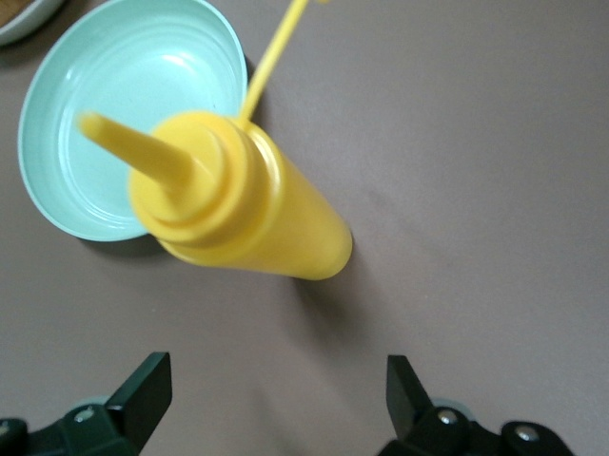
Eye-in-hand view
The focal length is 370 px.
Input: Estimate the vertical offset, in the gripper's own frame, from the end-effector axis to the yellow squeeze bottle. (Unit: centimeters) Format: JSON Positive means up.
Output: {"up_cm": 7.7}
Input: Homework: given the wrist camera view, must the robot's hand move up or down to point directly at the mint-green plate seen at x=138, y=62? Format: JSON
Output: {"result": "up"}
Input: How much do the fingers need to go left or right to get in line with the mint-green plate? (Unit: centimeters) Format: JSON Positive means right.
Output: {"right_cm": -12.8}
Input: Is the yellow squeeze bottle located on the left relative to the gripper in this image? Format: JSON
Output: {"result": true}
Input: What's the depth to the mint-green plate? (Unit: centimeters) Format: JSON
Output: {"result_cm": 30.4}
